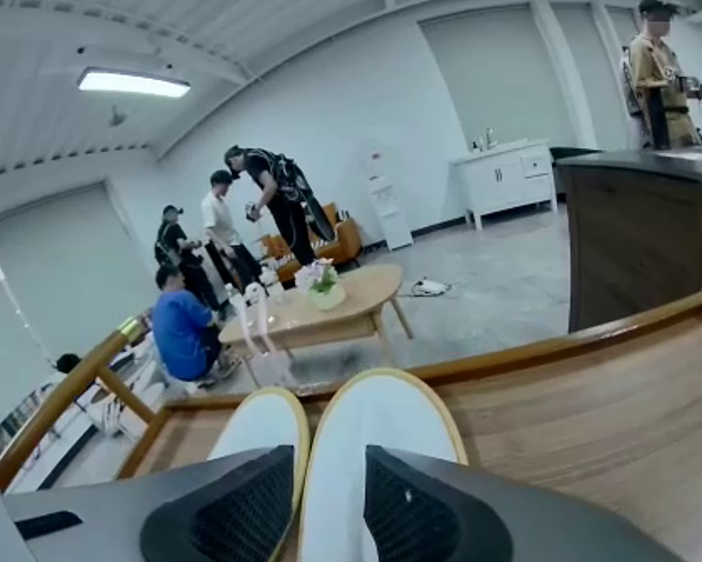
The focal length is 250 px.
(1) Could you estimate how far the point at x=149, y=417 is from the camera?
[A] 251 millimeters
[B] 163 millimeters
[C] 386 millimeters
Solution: [A]
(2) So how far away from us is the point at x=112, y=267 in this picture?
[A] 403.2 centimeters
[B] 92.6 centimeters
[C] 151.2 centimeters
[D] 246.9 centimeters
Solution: [D]
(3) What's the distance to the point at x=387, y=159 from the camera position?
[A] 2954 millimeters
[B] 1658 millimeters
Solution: [A]
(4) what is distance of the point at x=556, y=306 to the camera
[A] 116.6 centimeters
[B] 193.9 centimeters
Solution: [A]
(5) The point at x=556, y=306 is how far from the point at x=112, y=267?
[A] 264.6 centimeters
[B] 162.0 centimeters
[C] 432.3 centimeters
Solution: [C]
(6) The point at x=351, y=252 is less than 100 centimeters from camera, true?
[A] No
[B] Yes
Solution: [A]
